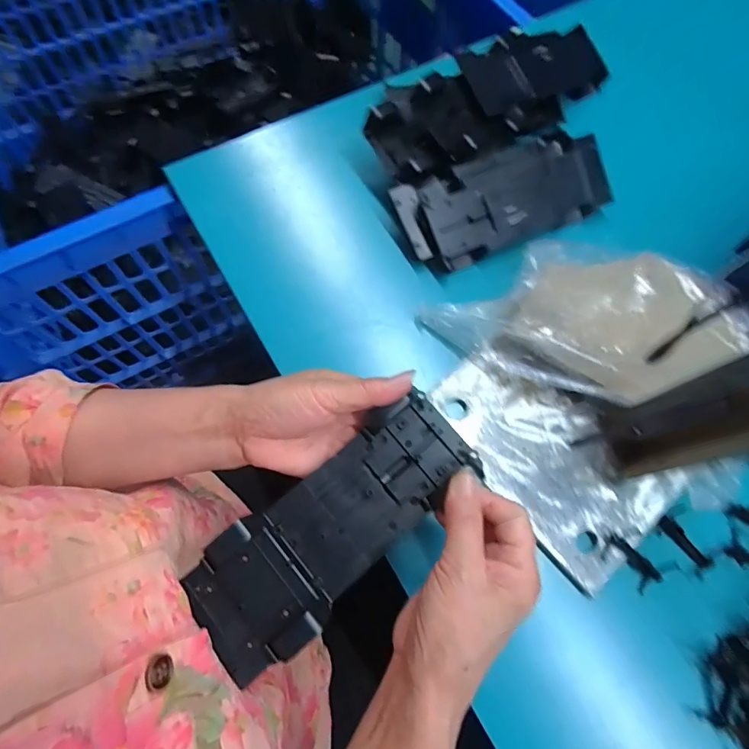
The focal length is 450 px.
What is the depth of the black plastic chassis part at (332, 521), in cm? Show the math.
Edge pixels: (212, 646), (459, 435)
Physical span ≈ 20.2 cm
Apparent span = √((459 - 212)² + (646 - 435)²) = 325 px
Distance = focal length · physical span / apparent span = 450 · 20.2 / 325 = 28.0 cm
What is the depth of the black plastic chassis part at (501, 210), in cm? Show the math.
Edge pixels: (404, 236), (604, 166)
Physical span ≈ 20.7 cm
Apparent span = √((604 - 404)² + (236 - 166)²) = 212 px
Distance = focal length · physical span / apparent span = 450 · 20.7 / 212 = 43.9 cm
